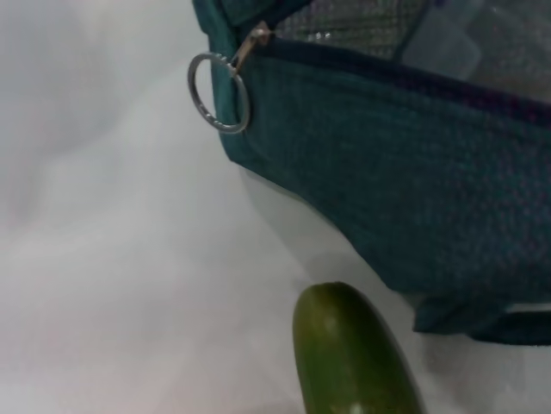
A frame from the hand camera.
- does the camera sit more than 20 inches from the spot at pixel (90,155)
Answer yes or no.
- no
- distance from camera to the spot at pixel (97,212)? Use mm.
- 268 millimeters
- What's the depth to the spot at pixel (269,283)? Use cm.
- 25.4 centimeters
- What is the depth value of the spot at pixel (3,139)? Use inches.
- 11.2 inches
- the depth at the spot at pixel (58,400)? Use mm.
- 231 millimeters
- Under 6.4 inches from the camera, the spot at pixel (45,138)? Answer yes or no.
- no
